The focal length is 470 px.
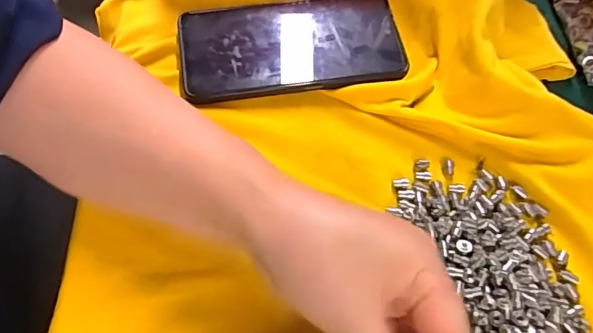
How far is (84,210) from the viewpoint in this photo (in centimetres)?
27.2

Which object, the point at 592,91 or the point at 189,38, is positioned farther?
the point at 592,91

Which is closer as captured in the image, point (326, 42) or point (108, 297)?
point (108, 297)

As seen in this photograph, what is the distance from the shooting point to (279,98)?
1.091 feet

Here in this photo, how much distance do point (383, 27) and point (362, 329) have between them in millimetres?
229

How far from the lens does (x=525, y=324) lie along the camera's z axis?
281 millimetres

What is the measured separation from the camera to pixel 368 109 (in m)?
0.34

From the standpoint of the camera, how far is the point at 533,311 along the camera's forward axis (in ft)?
0.94

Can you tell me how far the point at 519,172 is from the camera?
32.9 centimetres

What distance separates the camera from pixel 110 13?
352 mm

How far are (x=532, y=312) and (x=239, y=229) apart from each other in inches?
6.94

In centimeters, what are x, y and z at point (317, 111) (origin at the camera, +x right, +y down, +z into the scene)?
(1.3, -4.1, 33.6)

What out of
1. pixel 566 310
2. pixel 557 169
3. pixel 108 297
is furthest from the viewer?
pixel 557 169

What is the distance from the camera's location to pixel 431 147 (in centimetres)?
33.4

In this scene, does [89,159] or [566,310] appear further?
[566,310]

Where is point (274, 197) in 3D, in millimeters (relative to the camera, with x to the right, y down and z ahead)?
(-11, 14, 219)

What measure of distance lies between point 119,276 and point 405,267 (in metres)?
0.16

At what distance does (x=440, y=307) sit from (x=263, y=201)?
0.279ft

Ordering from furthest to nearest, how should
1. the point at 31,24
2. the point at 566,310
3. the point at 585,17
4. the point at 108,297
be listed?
the point at 585,17, the point at 566,310, the point at 108,297, the point at 31,24

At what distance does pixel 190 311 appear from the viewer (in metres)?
0.26

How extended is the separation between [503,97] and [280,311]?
0.20 metres

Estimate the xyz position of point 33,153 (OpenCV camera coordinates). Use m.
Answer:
(-0.152, -0.007, 0.252)

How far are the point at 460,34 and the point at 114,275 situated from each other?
0.945 feet
